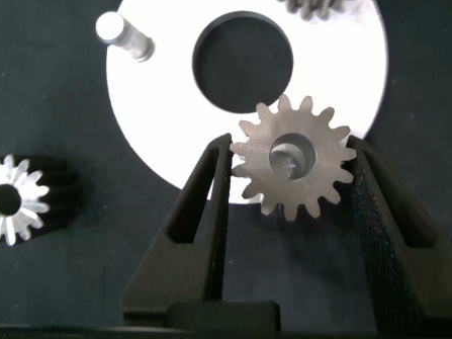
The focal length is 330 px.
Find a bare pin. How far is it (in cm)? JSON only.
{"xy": [124, 35], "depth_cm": 13.9}
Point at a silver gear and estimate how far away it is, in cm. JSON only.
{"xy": [292, 170], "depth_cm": 11.1}
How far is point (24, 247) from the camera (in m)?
0.175
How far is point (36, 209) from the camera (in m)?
0.149
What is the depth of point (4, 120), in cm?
17.6
